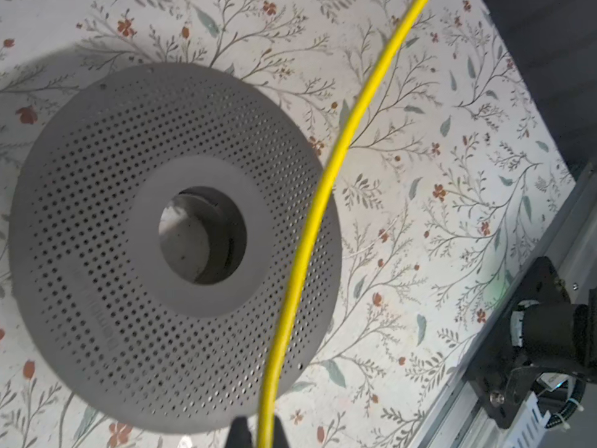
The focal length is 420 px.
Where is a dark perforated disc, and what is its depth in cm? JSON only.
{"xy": [156, 344], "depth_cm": 21.7}
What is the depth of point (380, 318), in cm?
37.7
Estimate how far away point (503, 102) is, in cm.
53.6
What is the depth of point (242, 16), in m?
0.367
